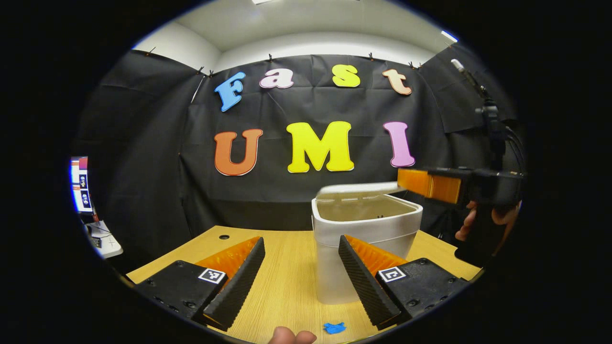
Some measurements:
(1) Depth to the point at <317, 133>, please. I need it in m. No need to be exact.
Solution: 0.77 m.
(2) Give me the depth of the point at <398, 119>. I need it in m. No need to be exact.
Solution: 0.72 m.
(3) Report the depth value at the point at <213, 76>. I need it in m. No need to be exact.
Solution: 0.77 m.
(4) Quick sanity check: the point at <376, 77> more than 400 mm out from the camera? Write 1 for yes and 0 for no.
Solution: 1
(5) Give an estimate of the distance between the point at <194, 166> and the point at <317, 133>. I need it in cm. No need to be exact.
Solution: 76 cm.
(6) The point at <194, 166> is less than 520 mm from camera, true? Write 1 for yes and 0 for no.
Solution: 0
